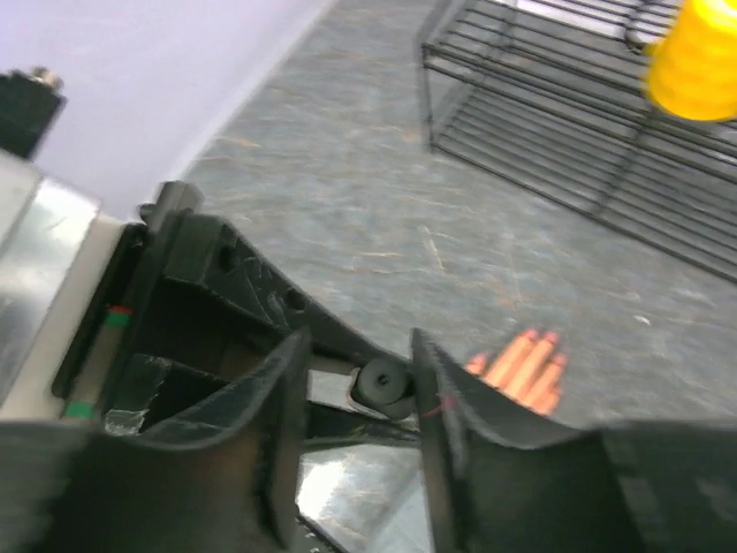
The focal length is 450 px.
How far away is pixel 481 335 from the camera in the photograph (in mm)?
481

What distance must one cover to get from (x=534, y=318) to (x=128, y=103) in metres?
0.592

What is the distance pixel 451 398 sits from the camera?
0.090 metres

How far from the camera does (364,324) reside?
51.2 cm

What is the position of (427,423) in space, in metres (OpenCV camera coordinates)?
(0.014, 0.034, 0.105)

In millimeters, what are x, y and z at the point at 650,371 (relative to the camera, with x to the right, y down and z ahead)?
(278, 92, 436)

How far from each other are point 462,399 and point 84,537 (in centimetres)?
6.8

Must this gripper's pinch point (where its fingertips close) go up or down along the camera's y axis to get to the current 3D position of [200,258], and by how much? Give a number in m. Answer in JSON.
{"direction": "up", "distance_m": 0.026}

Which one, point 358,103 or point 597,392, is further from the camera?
point 358,103

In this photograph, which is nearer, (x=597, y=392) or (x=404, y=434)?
(x=404, y=434)

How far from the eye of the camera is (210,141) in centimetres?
67.0

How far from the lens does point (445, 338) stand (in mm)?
488

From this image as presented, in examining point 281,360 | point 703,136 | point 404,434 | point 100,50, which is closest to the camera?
point 281,360

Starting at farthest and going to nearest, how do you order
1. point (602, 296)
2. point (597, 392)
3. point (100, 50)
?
point (100, 50) → point (602, 296) → point (597, 392)

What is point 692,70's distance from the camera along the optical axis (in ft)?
1.134

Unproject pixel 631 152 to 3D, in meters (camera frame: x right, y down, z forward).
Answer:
(0.312, -0.147, 0.525)

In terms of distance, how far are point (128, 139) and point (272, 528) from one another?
680 millimetres

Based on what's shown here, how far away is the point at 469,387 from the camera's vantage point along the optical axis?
0.096 metres

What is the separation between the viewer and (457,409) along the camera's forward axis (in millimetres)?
84

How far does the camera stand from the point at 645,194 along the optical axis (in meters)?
0.503

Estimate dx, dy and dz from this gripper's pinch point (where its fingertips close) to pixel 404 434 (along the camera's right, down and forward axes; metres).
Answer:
(0.016, 0.038, 0.018)

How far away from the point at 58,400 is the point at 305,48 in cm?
71.3

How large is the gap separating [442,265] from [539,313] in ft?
0.385

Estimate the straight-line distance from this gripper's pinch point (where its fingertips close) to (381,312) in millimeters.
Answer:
365

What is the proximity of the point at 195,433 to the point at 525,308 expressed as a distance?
458mm

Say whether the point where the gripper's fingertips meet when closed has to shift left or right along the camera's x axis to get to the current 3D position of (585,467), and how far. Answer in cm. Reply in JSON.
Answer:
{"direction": "right", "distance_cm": 2.1}

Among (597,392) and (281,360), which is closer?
(281,360)
